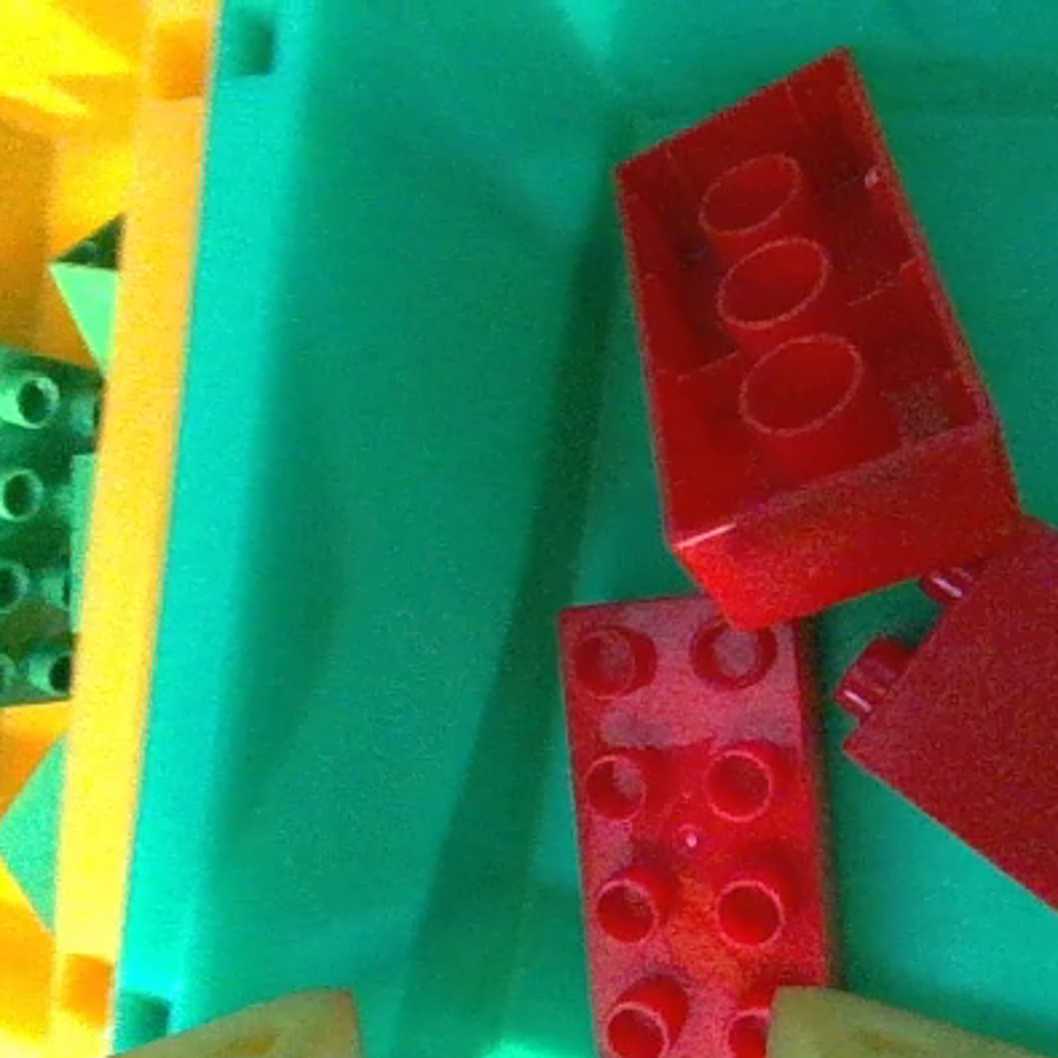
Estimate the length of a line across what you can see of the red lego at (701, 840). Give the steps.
Actual size ≈ 3.1 cm
Opposite edges: (583, 850), (823, 830)
Size in pixels = √((823 − 583)² + (850 − 830)²) = 241 px
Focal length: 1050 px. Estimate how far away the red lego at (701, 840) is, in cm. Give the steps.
Depth = focal length × actual size ÷ size in pixels = 1050 × 3.1 ÷ 241 = 13.5 cm
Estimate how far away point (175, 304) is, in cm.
9.5
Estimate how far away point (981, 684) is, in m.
0.108
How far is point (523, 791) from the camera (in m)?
0.156
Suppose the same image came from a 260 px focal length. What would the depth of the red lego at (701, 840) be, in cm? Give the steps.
Depth = focal length × actual size ÷ size in pixels = 260 × 3.1 ÷ 241 = 3.3 cm
